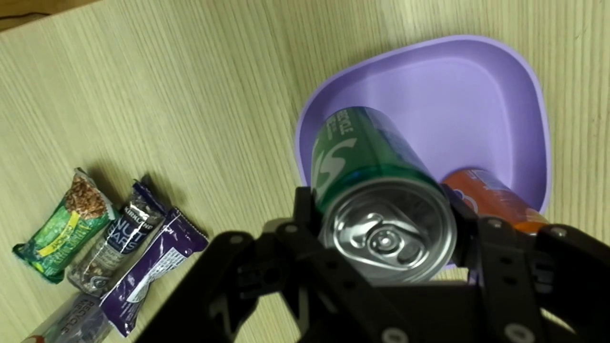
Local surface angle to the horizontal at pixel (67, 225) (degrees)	4
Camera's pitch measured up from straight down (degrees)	20
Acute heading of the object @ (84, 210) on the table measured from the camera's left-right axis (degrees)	45
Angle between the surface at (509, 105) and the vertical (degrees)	72
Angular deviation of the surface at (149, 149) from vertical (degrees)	90
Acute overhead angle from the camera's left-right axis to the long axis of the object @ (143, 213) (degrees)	50
